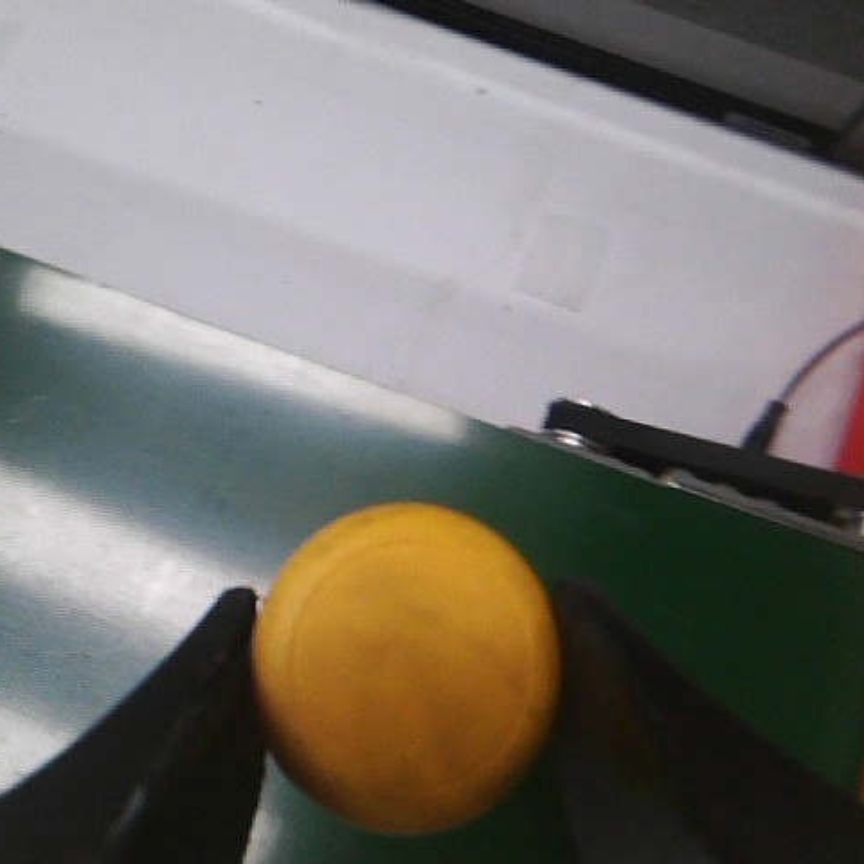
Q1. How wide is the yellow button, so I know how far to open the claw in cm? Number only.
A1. 3.4

